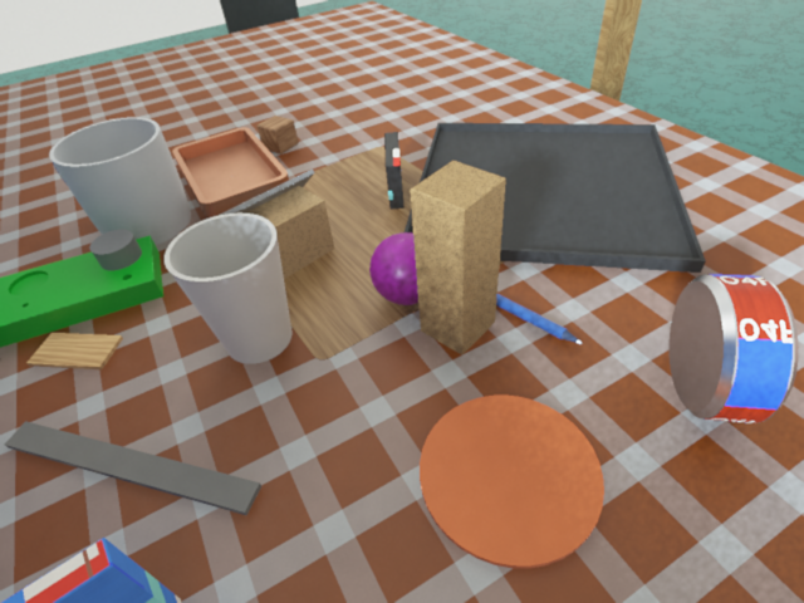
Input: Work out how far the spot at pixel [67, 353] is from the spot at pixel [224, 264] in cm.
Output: 14.7 centimeters
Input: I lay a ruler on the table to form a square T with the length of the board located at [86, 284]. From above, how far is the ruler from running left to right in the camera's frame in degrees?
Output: 71 degrees
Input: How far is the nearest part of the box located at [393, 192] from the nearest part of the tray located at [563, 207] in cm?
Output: 1.1 centimeters
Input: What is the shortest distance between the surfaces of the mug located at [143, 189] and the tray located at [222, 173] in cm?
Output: 0.9 centimeters
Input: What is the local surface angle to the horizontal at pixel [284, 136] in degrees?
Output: 90 degrees
